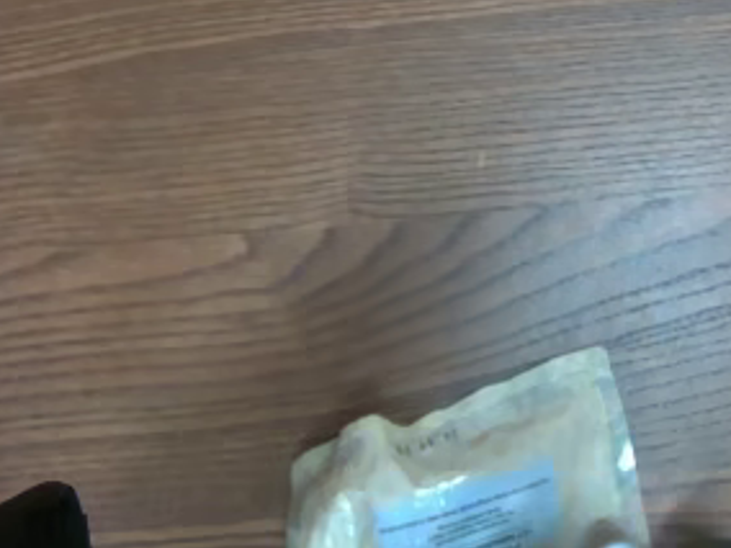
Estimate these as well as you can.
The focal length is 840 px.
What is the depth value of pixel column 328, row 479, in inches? 13.4
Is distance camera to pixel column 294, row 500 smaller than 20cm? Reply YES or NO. NO
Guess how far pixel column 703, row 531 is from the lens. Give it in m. 0.338
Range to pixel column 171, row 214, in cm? 38.8
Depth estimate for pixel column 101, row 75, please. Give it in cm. 39.9
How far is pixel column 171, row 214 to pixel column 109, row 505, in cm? 12.6
